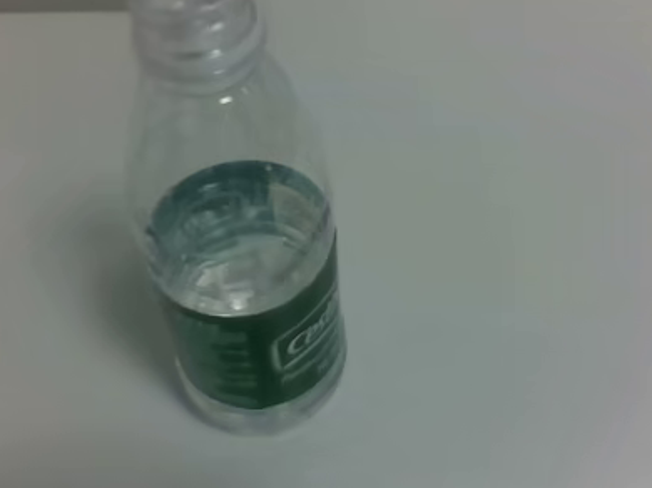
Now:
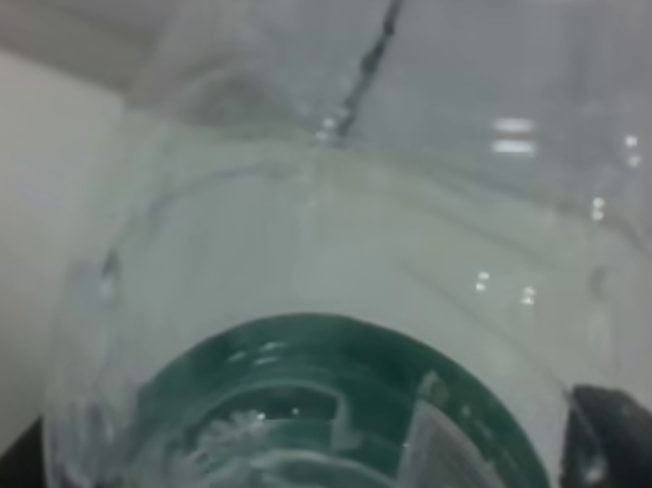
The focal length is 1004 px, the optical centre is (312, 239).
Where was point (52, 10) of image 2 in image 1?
out of view
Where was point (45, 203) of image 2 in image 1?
[71, 89]
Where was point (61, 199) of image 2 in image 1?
[79, 84]
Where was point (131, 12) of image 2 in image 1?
out of view
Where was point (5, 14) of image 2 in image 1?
out of view
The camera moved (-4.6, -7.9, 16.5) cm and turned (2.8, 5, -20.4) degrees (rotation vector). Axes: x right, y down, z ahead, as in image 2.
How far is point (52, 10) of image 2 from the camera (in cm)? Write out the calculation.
Same point in image 1: out of view, so can't triangulate
Depth ≈ 35.1 cm
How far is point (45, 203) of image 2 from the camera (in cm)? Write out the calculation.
Same point in image 1: (71, 89)
Lens distortion: small
With the camera's turn undone = (71, 89) rotated by (-2.8, -5, 20.4) degrees = (41, 44)
Parallax in y = 44 - 203 = -159 px
Pixels from centre = 44 - 239 = -195 px
Depth = (focal length · move down - pixels from centre · move ahead) / parallax = (1004 · (-7.9) - (-195) · 16.5) / (-159) = (-7931.6 - (-3217.5)) / (-159) = -4714.1 / (-159) = 29.6 cm
